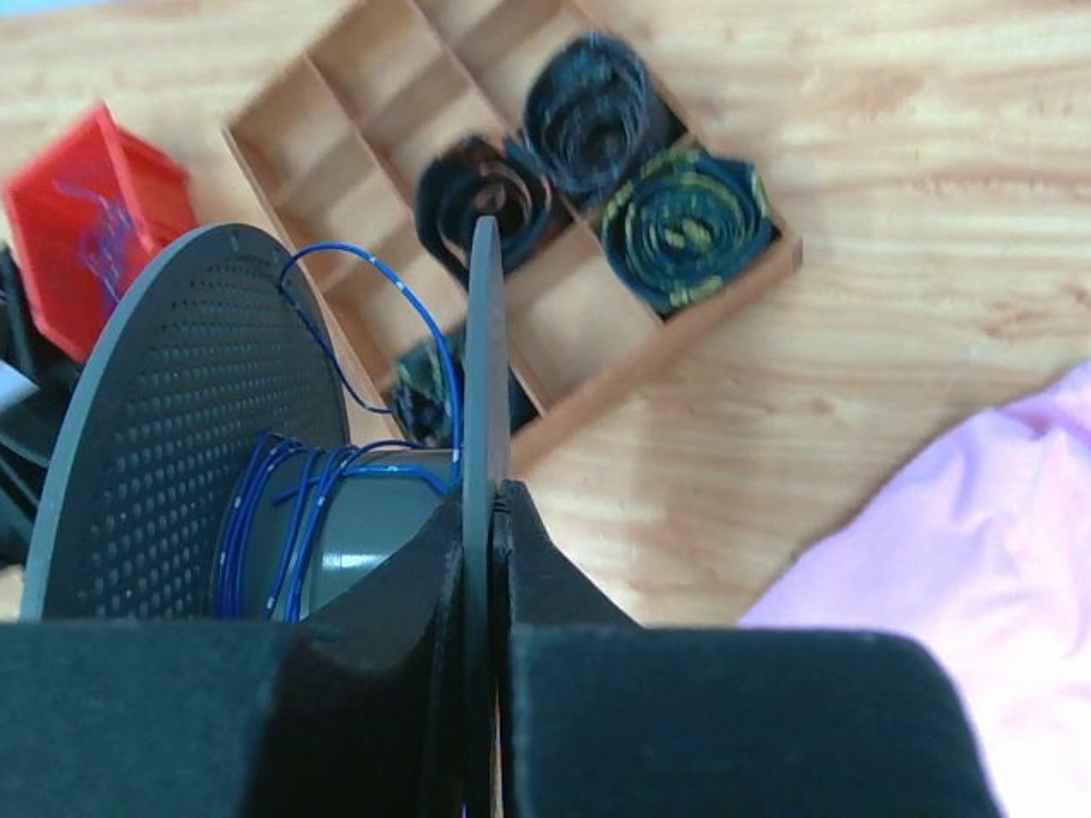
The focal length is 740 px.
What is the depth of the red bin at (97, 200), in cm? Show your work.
True span ~ 14.8 cm
Opposite edges: (27, 294), (149, 145)
Span in pixels = sqrt((149 - 27)**2 + (294 - 145)**2) = 193 px
Distance from the camera = focal length * true span / span in pixels = 740 * 14.8 / 193 = 56.7 cm
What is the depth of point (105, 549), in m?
0.118
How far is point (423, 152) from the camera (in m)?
0.544
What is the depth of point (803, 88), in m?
0.457
